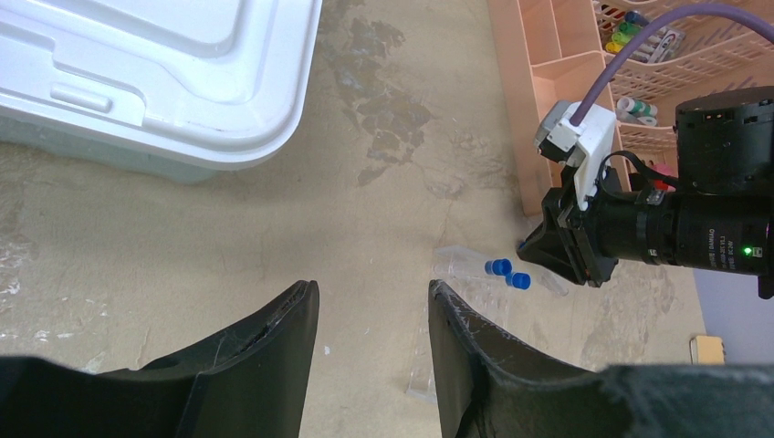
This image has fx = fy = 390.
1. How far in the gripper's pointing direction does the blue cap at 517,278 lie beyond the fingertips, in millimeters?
Around 92 millimeters to go.
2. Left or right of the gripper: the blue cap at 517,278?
Right for the blue cap at 517,278.
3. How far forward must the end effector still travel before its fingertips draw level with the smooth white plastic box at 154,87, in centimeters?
4.5 centimeters along the approach axis.
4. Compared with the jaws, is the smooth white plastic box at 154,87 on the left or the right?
I'd say left.
